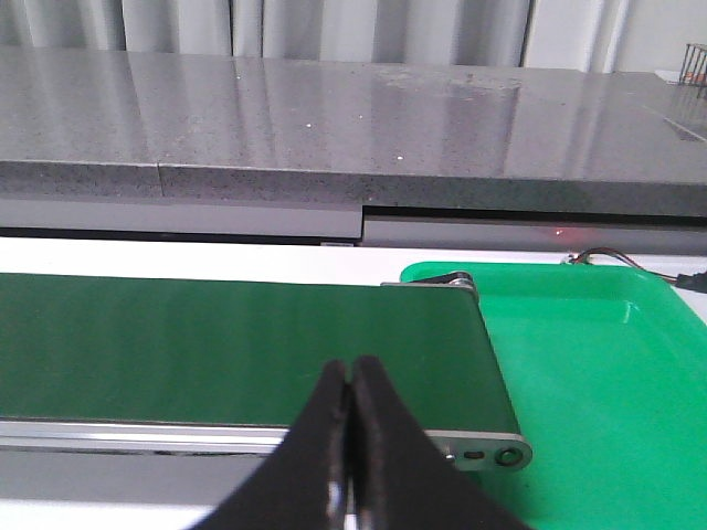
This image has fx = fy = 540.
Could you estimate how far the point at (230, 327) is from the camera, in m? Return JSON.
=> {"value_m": 0.393}
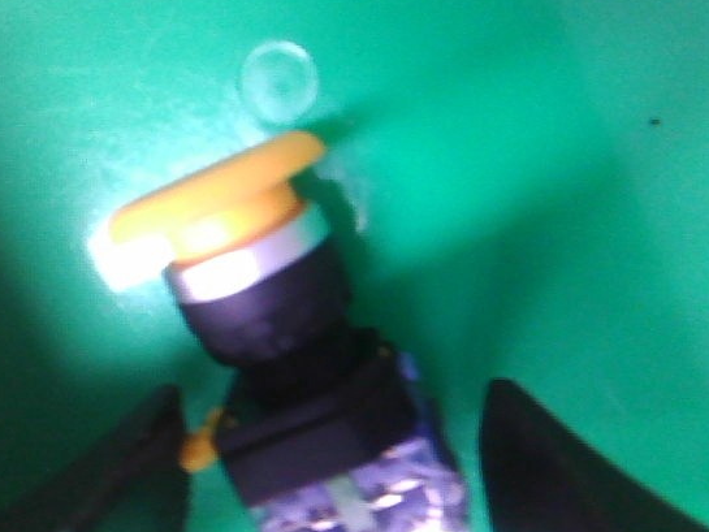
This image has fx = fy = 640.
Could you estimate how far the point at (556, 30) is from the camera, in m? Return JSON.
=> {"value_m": 0.119}
